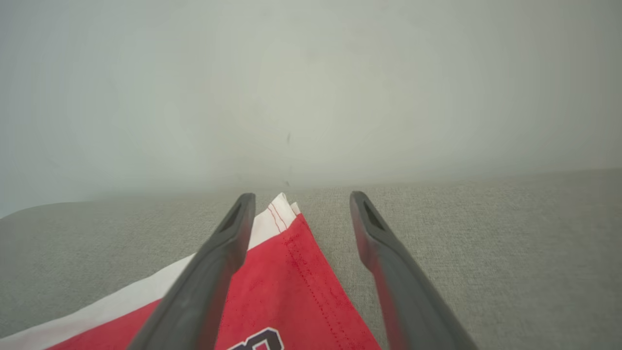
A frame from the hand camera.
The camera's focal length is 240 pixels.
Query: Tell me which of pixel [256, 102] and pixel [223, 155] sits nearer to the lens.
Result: Pixel [256, 102].
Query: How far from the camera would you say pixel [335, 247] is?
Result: 0.190 metres.
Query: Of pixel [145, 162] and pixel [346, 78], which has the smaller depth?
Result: Pixel [346, 78].
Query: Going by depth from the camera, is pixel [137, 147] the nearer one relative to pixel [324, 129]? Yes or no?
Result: No.
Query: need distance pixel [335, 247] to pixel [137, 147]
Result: 0.442 metres.
